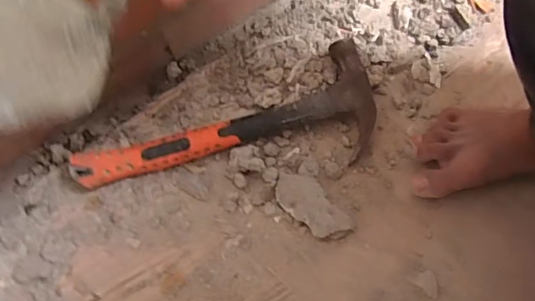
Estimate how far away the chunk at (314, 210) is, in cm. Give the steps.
Endpoints: (280, 173), (343, 237)
Real span: about 9.0 cm
Apparent span = sqrt((343 - 280)^2 + (237 - 173)^2) = 90 px
Focal length: about 490 px
Distance from the camera = focal length * real span / apparent span = 490 * 9.0 / 90 = 49.0 cm
